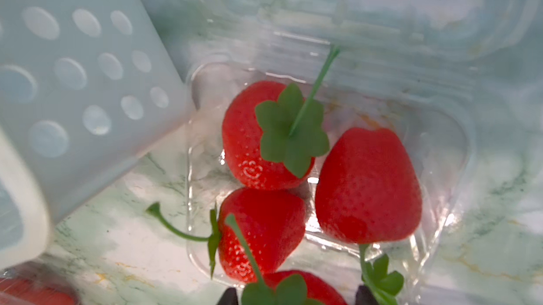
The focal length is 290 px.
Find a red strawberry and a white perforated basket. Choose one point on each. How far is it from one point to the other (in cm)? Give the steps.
Red strawberry: pixel (368, 201), depth: about 9.8 cm
White perforated basket: pixel (18, 89), depth: about 7.2 cm
Difference in the image plane: about 9.9 cm
Depth difference = 9.8 - 7.2 = 2.6 cm
Distance = sqrt(difference in the image plane^2 + depth difference^2) = sqrt(9.9^2 + 2.6^2) = 10.2 cm
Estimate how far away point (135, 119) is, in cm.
10.4
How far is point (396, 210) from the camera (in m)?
0.099
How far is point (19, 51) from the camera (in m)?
0.074
